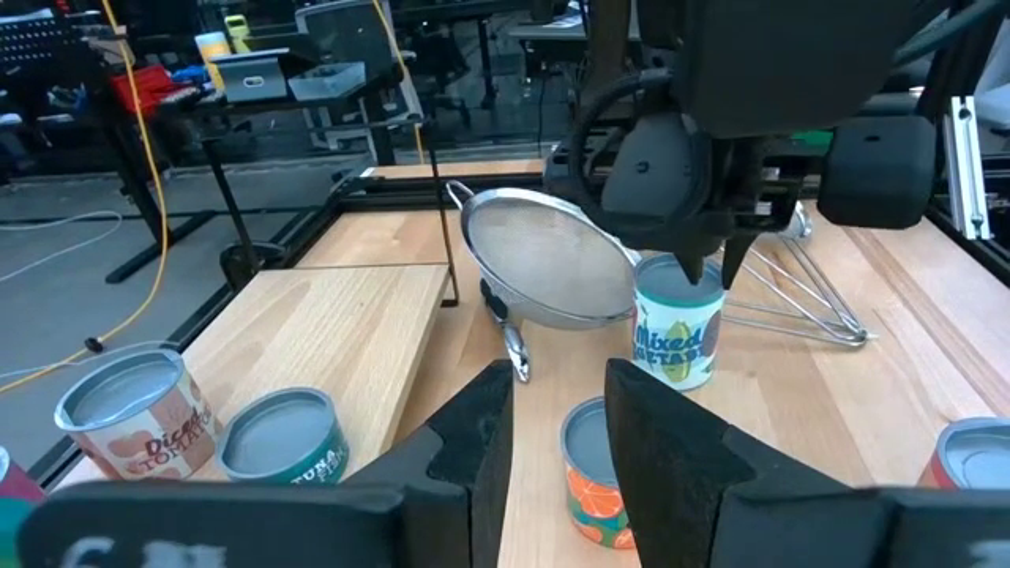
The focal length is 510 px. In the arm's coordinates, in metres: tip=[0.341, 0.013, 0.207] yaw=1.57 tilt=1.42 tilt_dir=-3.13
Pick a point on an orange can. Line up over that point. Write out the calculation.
Orange can: pixel (598, 475)
Where the gripper would land: below the picture
Error right in the picture ≈ 0.026 m
Error up in the picture ≈ 0.104 m
Picture right, in the arm's axes = (cos(yaw), sin(yaw)) = (cos(1.57), sin(1.57)) = (0.001, 1.000)
Picture up, in the arm's axes = (-sin(yaw), cos(yaw)) = (-1.000, 0.001)
Move = error right × picture right + error up × picture up = 0.026 × (0.001, 1.000) + 0.104 × (-1.000, 0.001) = (-0.104, 0.026) m
New position = tip + move = (0.341, 0.013) + (-0.104, 0.026) = (0.237, 0.039) m
Distance to move = √((-0.104)² + 0.026²) = 0.107 m
Lined up before moving (within 0.02 m)? 0.107 ≥ 0.02, so no
